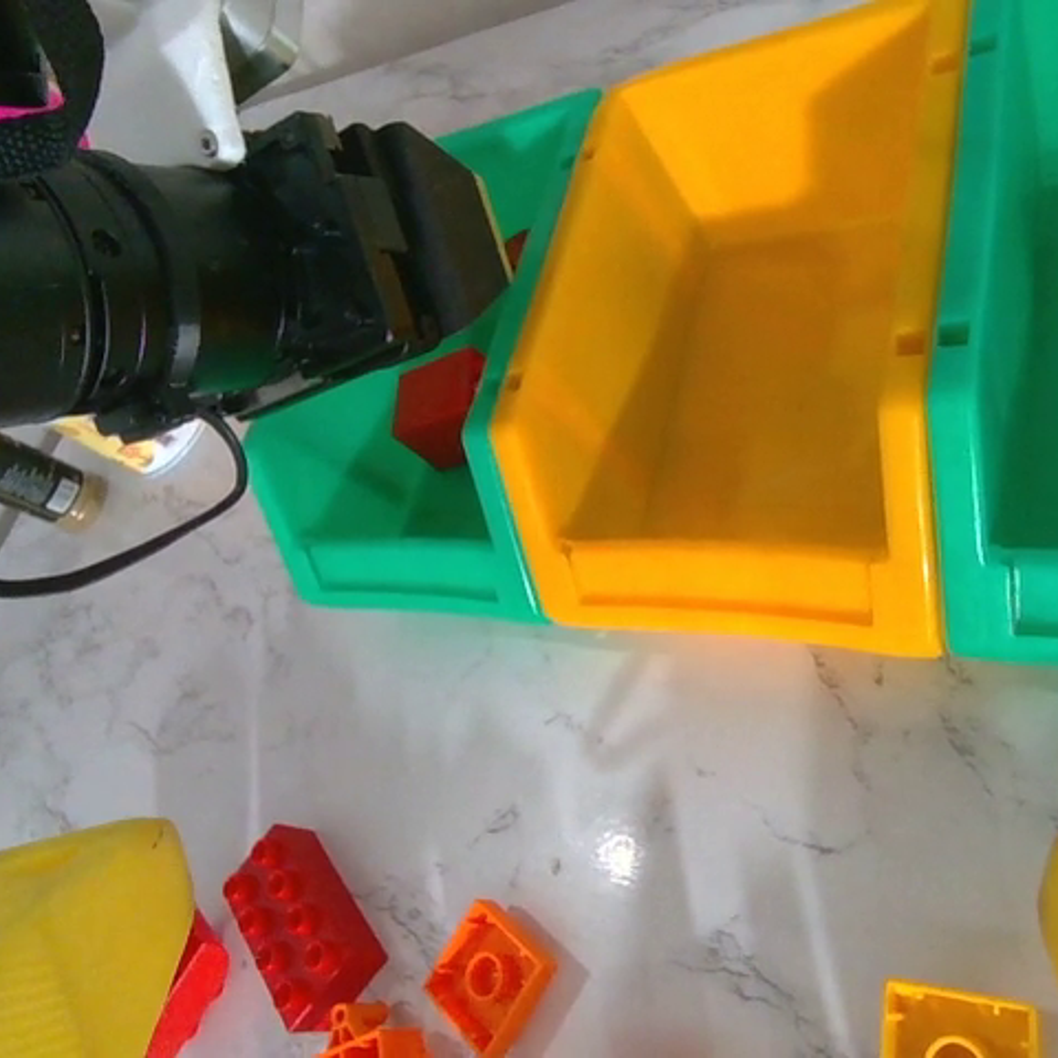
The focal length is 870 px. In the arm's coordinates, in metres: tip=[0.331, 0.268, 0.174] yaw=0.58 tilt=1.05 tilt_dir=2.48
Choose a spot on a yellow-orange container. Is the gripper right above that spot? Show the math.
Yellow-orange container: pixel (710, 413)
Where the gripper would land: (933, 969)
Gap right in the image ≈ -0.045 m
Gap up in the image ≈ 0.180 m
Image right, in the arm's axes = (cos(yaw), sin(yaw)) = (cos(0.58), sin(0.58)) = (0.836, 0.548)
Image up, in the arm's axes = (-sin(yaw), cos(yaw)) = (-0.548, 0.836)
Move = gap right × image right + gap up × image up = -0.045 × (0.836, 0.548) + 0.180 × (-0.548, 0.836) = (-0.136, 0.126) m
Target = tip + move = (0.331, 0.268) + (-0.136, 0.126) = (0.195, 0.394) m
Length of the move = √((-0.136)² + 0.126²) = 0.185 m
Lined up (within 0.02 m)? 0.185 ≥ 0.02, so no
